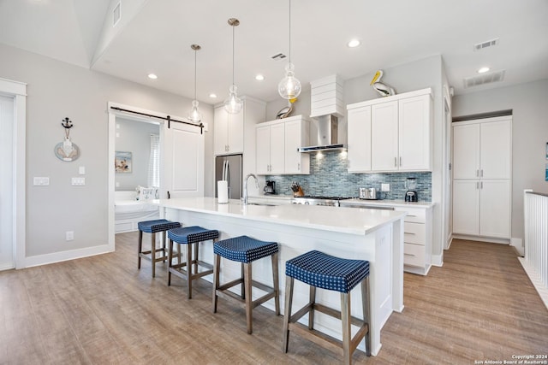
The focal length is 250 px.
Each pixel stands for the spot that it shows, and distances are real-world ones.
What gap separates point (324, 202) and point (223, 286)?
212 cm

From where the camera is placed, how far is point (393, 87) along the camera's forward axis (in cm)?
378

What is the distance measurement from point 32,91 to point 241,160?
129 inches

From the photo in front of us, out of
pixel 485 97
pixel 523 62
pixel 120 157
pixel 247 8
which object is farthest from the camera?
pixel 120 157

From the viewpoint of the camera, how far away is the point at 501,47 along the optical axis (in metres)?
3.24

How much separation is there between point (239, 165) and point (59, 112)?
2.97 meters

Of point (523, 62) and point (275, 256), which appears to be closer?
point (275, 256)

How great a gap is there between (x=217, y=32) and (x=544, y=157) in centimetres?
552

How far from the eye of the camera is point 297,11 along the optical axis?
2566 millimetres

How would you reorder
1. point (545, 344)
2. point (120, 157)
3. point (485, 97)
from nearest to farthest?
point (545, 344) → point (485, 97) → point (120, 157)

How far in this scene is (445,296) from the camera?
2.52 meters

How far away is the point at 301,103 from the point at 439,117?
2470mm

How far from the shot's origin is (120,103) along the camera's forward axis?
4227mm

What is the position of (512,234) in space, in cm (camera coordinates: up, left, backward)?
(-93, -427, -448)

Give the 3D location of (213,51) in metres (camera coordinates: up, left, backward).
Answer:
(1.78, 0.82, -3.40)

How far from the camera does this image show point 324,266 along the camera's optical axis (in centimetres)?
155

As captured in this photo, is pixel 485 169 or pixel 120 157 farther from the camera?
pixel 120 157

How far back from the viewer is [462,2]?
7.98ft

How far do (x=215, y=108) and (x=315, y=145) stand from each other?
2478 mm

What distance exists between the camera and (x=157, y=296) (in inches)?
98.9

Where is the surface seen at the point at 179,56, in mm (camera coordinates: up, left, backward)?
(1784, 1341, -3547)

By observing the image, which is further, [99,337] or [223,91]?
[223,91]

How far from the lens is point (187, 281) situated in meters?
2.67
